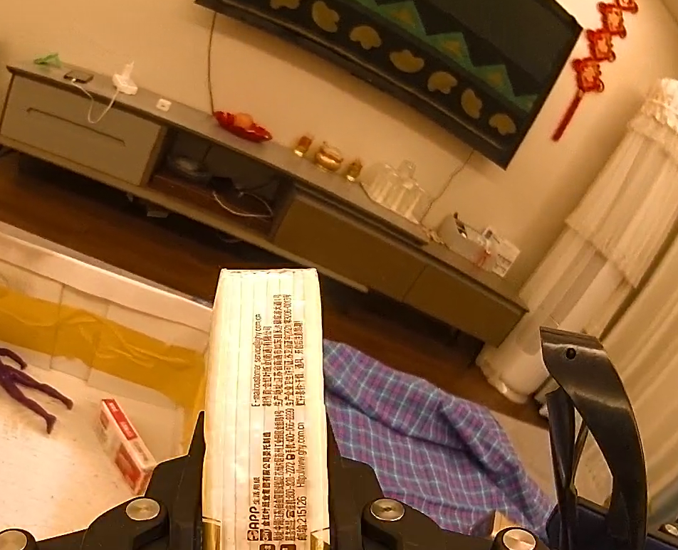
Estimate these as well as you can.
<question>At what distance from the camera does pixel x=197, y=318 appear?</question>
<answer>About 32 centimeters</answer>
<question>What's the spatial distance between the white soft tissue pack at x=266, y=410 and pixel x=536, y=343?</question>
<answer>About 204 centimeters</answer>
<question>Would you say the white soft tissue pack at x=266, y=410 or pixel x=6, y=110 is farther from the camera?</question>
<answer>Pixel x=6, y=110</answer>
